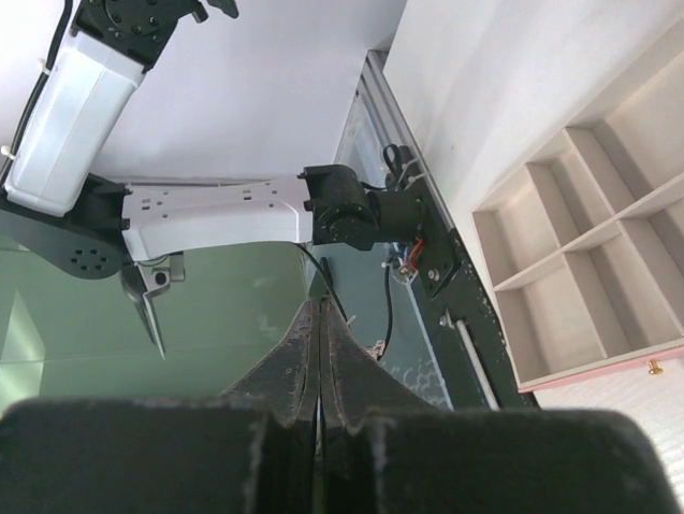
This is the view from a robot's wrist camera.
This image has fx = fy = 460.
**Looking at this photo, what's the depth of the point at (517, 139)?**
16.4 inches

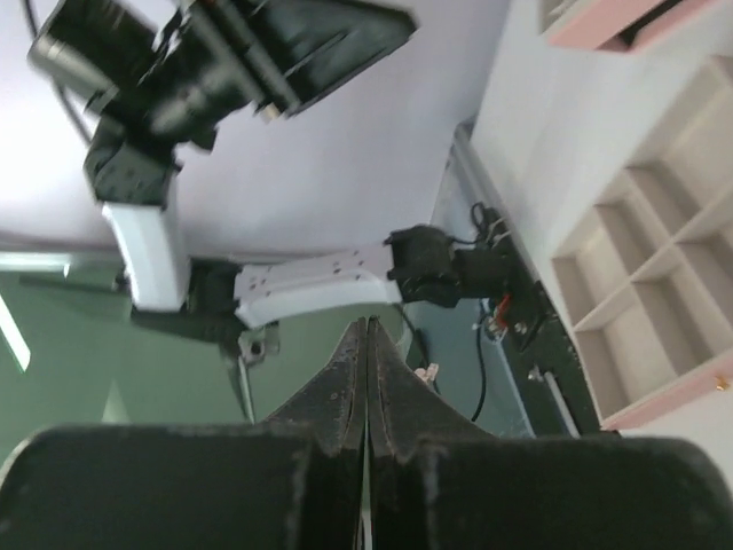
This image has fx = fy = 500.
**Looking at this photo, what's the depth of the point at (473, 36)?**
28.0 inches

